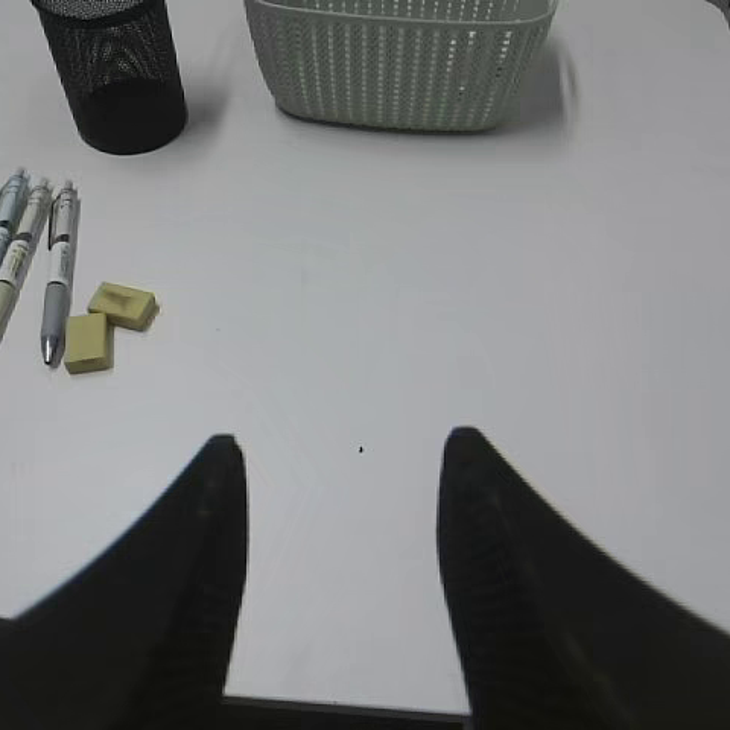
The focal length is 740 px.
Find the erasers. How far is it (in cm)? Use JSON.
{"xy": [88, 342], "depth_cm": 38.2}
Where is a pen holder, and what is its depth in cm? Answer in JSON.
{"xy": [114, 69], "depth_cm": 44.9}
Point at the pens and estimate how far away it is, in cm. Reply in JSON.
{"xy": [15, 272], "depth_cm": 42.2}
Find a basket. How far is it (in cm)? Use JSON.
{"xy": [397, 63], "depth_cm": 45.2}
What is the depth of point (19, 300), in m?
0.414
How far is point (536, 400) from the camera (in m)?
0.372
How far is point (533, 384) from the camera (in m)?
0.378
